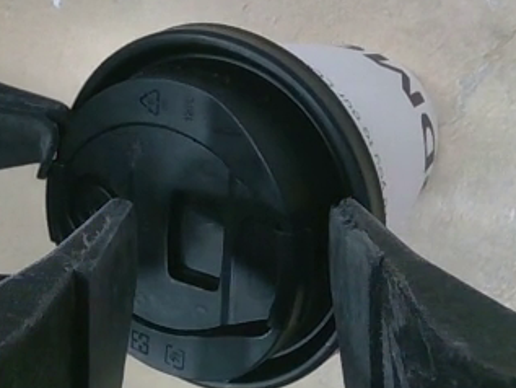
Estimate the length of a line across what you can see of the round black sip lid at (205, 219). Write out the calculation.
Actual size ≈ 8.1 cm
Edges: (152, 365), (270, 42)
Apparent size = √((270 − 152)² + (365 − 42)²) = 344 px
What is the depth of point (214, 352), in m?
0.16
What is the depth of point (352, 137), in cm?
14.9
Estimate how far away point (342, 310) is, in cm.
13.0
